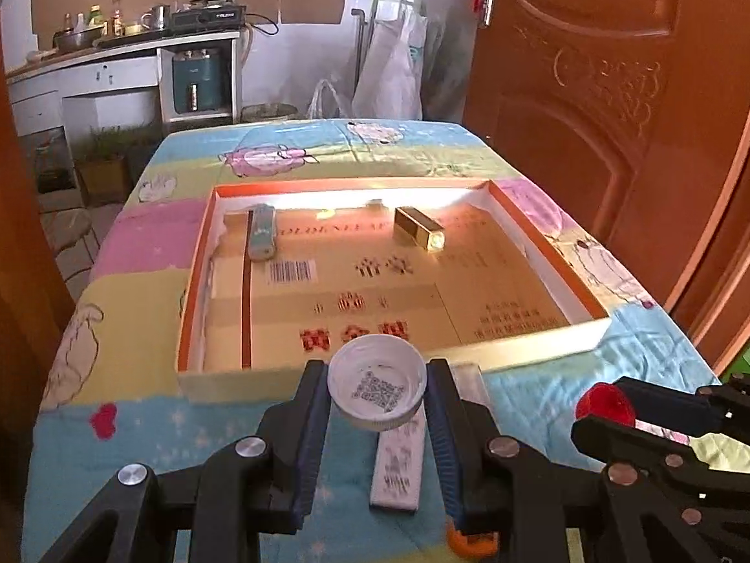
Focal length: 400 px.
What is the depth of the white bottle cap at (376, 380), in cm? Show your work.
Real size ≈ 3.1 cm
Edges: (376, 334), (376, 431)
Size in pixels = 431 − 334 = 97 px
Distance from the camera = focal length × real size ÷ size in pixels = 400 × 3.1 ÷ 97 = 12.8 cm
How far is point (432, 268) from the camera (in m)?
0.33
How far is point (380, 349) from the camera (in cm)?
12.4
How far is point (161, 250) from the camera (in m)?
0.33
